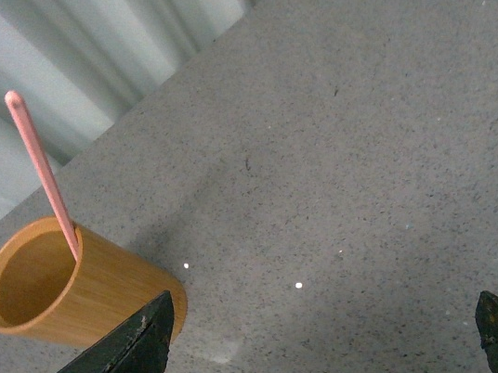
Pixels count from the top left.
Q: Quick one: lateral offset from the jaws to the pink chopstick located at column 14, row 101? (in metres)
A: Left by 0.144 metres.
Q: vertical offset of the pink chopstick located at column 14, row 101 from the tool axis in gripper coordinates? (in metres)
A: Up by 0.029 metres.
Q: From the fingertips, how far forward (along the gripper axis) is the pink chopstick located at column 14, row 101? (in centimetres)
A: About 11.1 centimetres.
